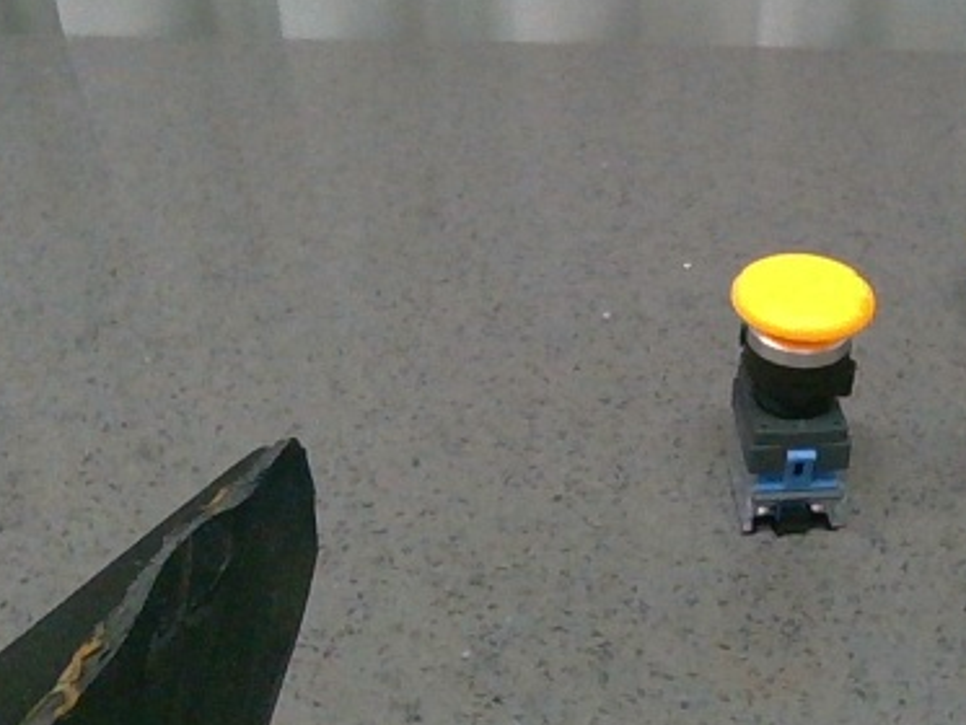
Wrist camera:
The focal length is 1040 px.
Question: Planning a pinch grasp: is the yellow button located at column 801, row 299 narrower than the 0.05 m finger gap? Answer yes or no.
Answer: Yes.

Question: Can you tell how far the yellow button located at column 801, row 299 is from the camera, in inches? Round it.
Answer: Around 11 in.

